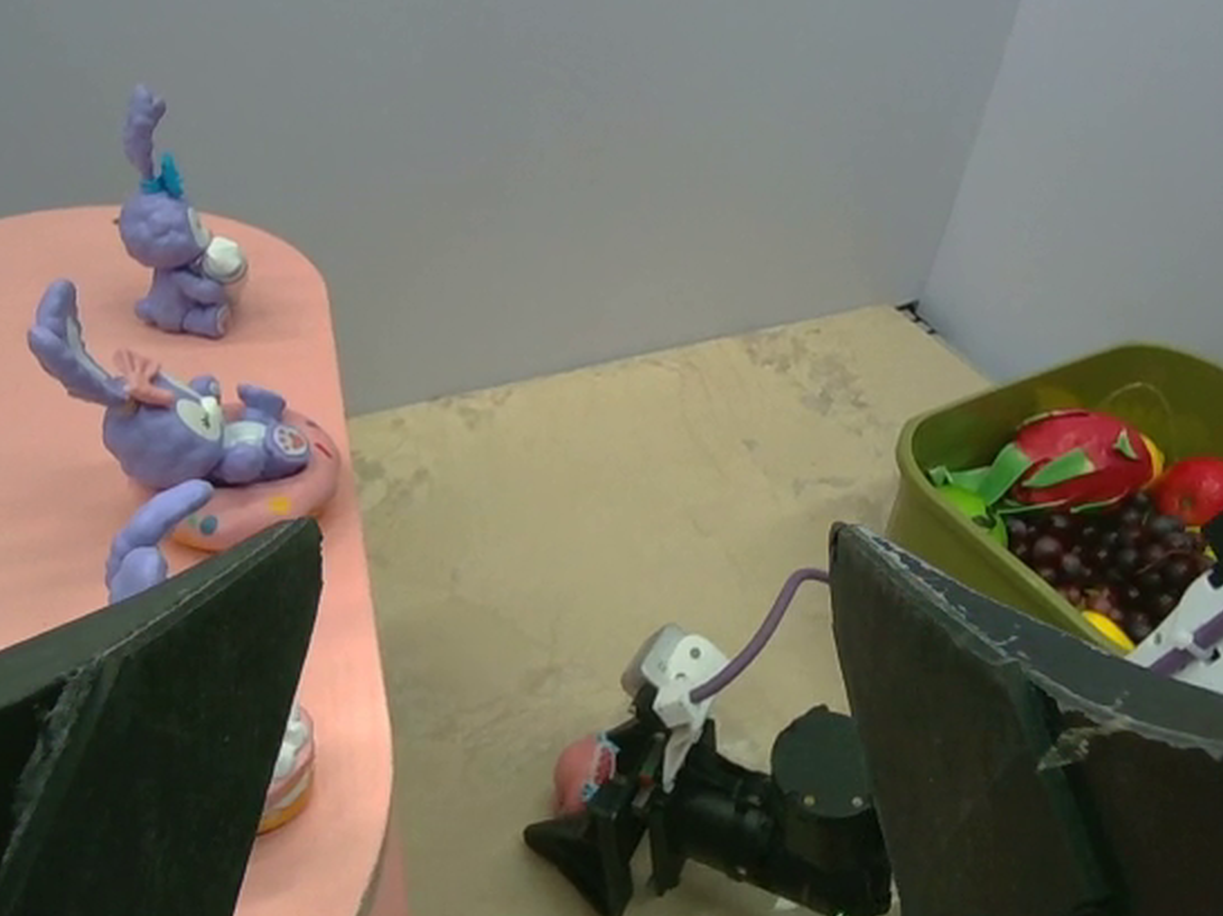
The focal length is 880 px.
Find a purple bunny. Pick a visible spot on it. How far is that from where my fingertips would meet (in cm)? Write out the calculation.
Where the fingertips would meet: at (570, 541), depth ≈ 14.8 cm
Purple bunny: at (169, 433), depth ≈ 24.0 cm
Forward = object depth − fingertip depth = 24.0 − 14.8 = 9.2 cm
Right of the fingertips ≈ -11.6 cm
Down from the fingertips ≈ -1.4 cm
Straight-line distance = √(forward² + right² + down²) = √(9.2² + (-11.6)² + (-1.4)²) = 14.9 cm
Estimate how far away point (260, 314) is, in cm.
37.0
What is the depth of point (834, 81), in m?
0.903
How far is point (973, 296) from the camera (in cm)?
110.2
